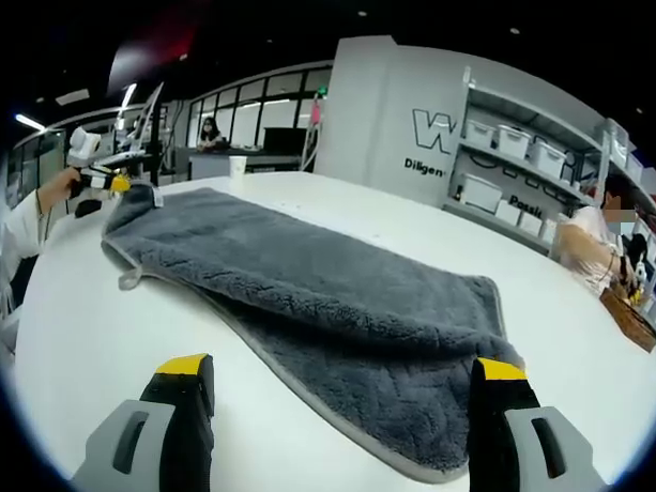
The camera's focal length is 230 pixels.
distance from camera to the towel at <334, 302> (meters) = 0.16
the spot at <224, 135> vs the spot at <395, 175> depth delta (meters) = 2.00
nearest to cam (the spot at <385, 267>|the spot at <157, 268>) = spot at <157, 268>
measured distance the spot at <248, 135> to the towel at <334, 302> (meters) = 4.94
